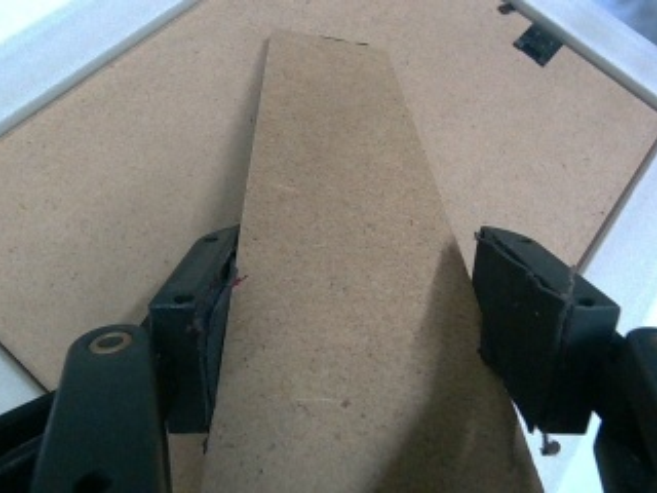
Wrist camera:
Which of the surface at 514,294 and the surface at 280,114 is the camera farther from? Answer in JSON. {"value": "surface at 280,114"}
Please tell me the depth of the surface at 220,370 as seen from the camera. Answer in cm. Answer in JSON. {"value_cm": 7.0}
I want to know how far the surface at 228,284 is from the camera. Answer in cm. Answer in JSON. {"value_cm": 7.8}
